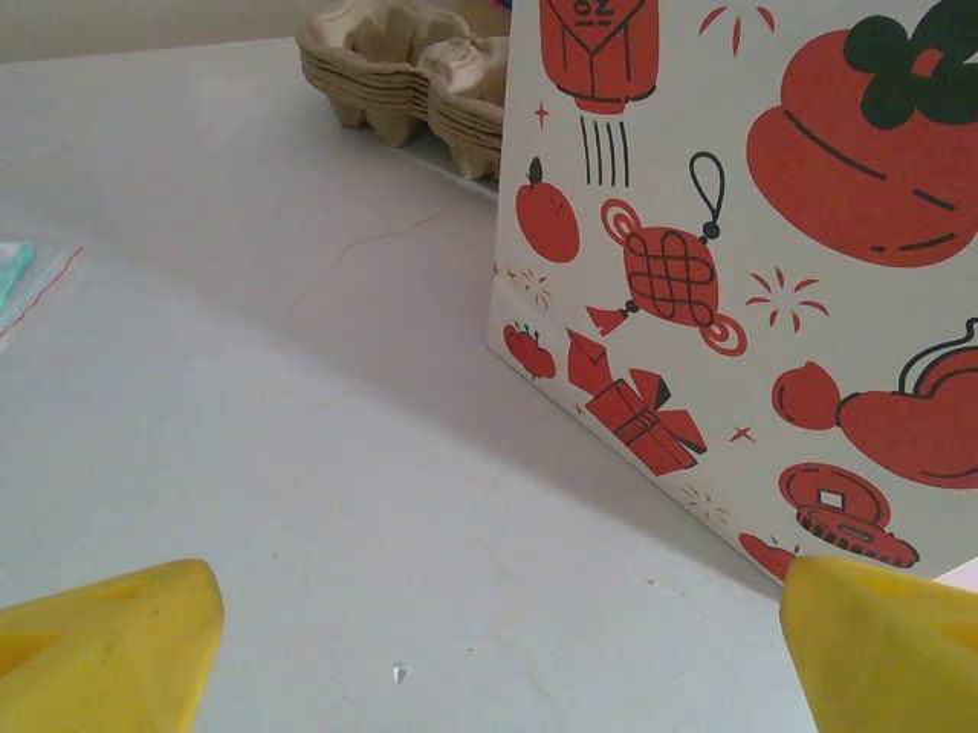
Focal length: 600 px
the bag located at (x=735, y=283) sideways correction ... 7 cm to the right
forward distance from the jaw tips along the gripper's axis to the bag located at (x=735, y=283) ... 11 cm
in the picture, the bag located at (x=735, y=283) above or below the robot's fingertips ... above
